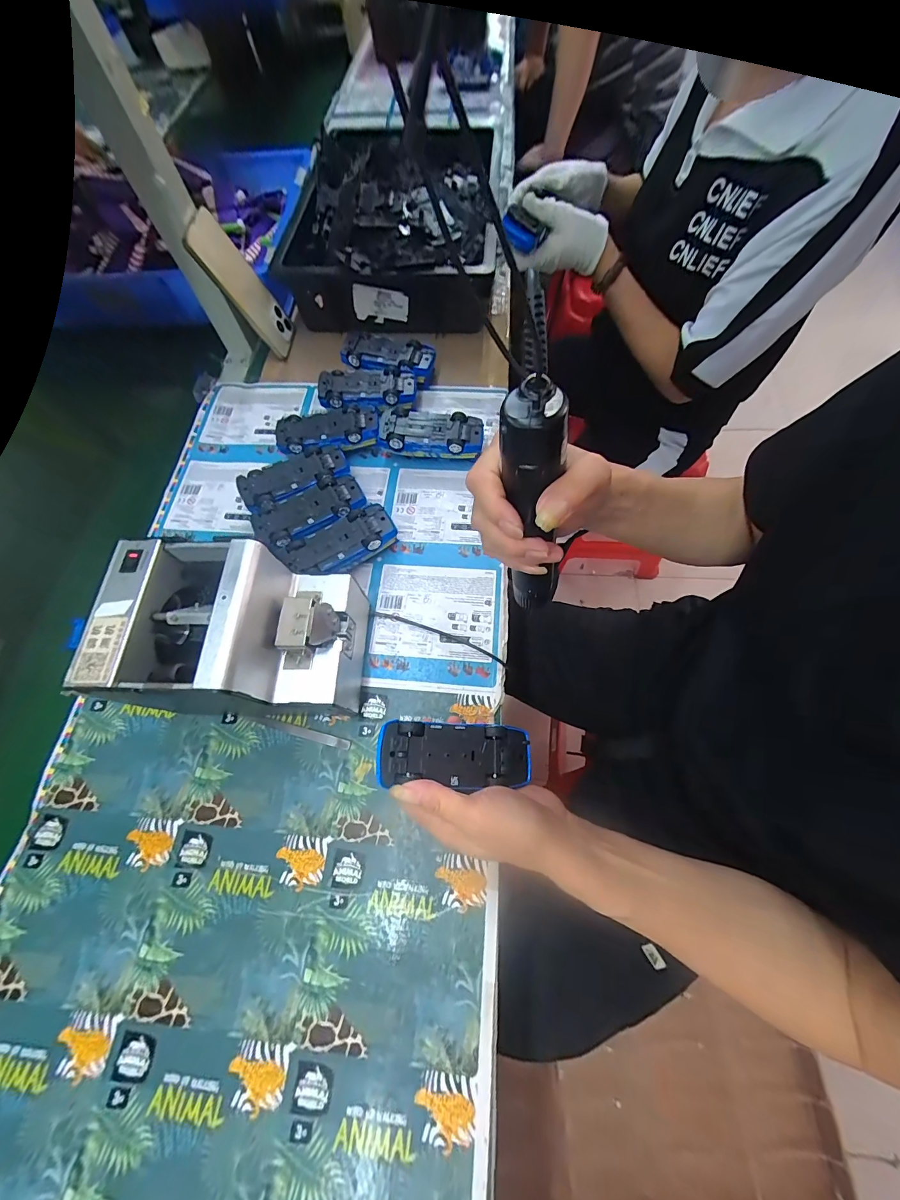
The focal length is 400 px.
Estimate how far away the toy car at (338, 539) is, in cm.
45.2
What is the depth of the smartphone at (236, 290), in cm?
54.9
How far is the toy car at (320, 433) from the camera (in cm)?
51.8
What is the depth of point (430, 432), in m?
0.483
